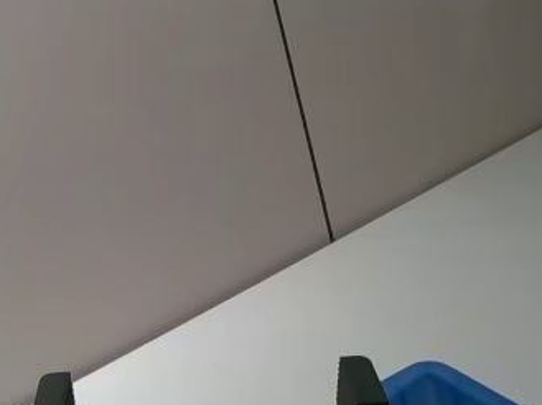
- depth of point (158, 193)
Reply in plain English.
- The estimated depth of point (158, 193) from the camera is 21.9 inches.
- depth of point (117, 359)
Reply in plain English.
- The estimated depth of point (117, 359) from the camera is 21.8 inches.
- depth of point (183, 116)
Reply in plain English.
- The estimated depth of point (183, 116) from the camera is 21.9 inches.
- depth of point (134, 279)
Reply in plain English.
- The estimated depth of point (134, 279) from the camera is 21.9 inches.
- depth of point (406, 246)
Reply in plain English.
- The estimated depth of point (406, 246) from the camera is 25.1 inches.
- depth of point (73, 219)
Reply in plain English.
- The estimated depth of point (73, 219) from the camera is 20.2 inches.
